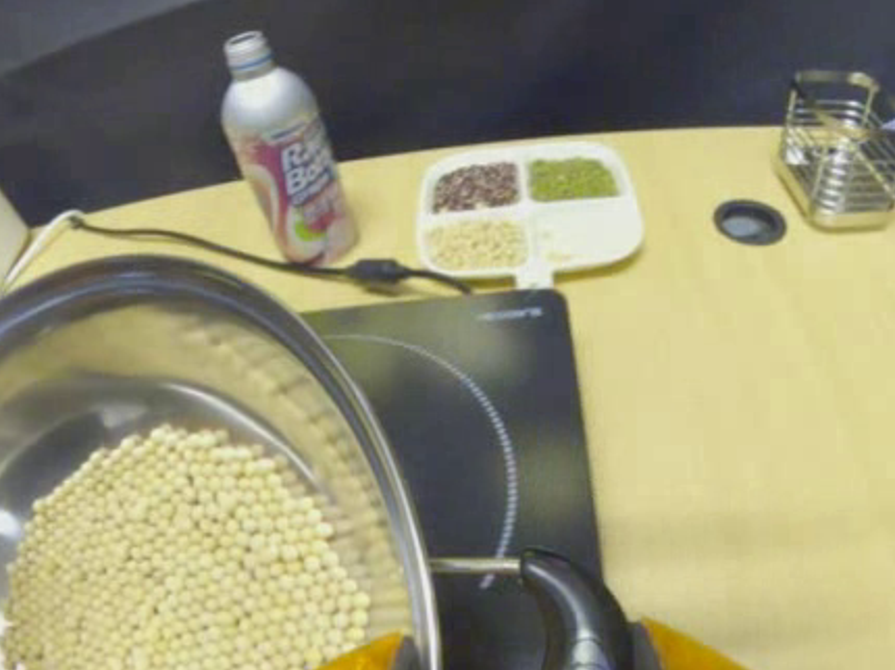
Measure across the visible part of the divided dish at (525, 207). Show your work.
Physical span ≈ 16.1 cm
Edges: (416, 229), (640, 203)
Span in pixels = √((640 − 416)² + (229 − 203)²) = 226 px
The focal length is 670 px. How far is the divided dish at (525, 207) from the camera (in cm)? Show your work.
Distance from the camera = focal length × physical span ÷ span in pixels = 670 × 16.1 ÷ 226 = 47.7 cm
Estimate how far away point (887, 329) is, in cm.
37.5
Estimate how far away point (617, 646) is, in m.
0.128
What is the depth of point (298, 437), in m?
0.210
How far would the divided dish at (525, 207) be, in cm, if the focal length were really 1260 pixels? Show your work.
Distance from the camera = focal length × physical span ÷ span in pixels = 1260 × 16.1 ÷ 226 = 89.8 cm
